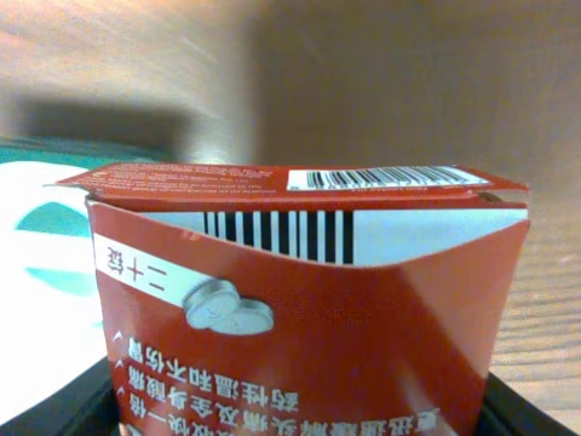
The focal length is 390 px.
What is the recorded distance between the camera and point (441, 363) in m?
0.060

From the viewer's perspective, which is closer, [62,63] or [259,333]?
[259,333]

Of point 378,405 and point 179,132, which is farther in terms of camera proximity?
point 179,132

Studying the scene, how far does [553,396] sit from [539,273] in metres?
0.062

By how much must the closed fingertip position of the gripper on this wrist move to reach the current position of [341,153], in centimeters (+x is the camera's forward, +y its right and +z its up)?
(4.4, 1.8, 5.7)

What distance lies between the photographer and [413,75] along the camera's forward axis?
0.427 feet

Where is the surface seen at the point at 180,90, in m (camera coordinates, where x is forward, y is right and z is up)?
(0.133, -0.037, 0.043)

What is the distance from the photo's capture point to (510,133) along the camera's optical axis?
136 mm

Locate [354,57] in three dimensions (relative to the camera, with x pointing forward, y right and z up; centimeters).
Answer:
(12.9, 2.1, 5.3)

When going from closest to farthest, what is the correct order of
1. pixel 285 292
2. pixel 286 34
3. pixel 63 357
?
pixel 285 292 → pixel 286 34 → pixel 63 357

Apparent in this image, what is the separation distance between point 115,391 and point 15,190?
0.112m

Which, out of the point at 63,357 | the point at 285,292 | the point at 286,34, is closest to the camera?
the point at 285,292

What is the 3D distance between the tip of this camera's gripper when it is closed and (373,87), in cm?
9.1

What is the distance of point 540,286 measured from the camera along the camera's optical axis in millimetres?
154

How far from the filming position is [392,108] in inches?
5.27

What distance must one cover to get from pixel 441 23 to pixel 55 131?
136mm

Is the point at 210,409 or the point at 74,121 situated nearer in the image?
the point at 210,409

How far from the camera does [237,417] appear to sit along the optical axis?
0.061 meters

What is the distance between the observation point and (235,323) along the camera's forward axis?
5.7cm

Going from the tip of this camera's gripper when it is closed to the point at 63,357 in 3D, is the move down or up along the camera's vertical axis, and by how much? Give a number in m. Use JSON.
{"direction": "down", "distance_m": 0.026}

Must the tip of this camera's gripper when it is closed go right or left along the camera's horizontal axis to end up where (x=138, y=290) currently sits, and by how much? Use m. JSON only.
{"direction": "left", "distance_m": 0.023}

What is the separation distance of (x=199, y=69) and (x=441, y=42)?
8.0 centimetres

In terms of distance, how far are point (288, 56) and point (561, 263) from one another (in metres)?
0.129

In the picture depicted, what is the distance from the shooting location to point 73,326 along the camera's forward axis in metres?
0.163

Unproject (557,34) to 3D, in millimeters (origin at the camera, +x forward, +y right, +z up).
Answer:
(126, 86, 59)

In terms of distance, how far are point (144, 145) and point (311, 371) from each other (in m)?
0.109

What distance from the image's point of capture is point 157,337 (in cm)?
6.1
